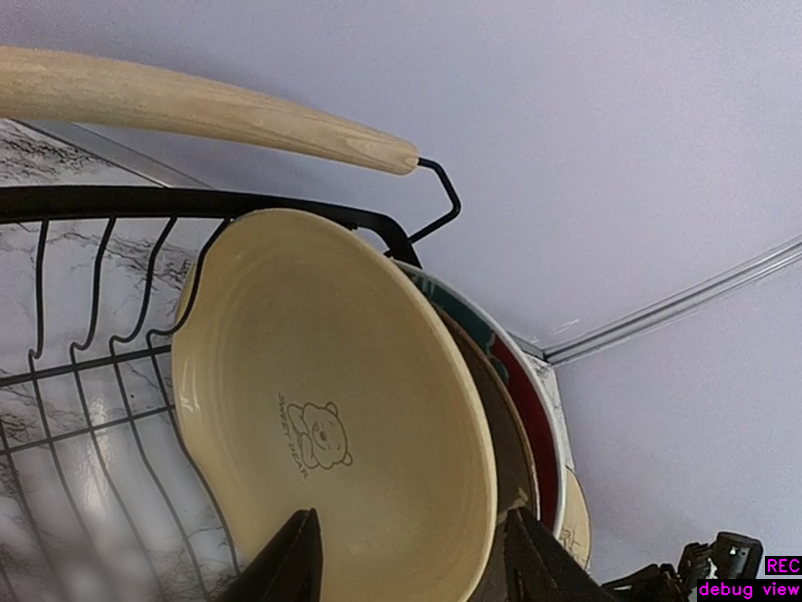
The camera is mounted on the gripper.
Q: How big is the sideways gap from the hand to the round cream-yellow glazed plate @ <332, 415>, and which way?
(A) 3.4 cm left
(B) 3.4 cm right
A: A
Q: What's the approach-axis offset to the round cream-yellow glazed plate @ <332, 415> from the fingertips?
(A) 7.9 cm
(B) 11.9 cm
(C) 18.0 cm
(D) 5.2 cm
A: A
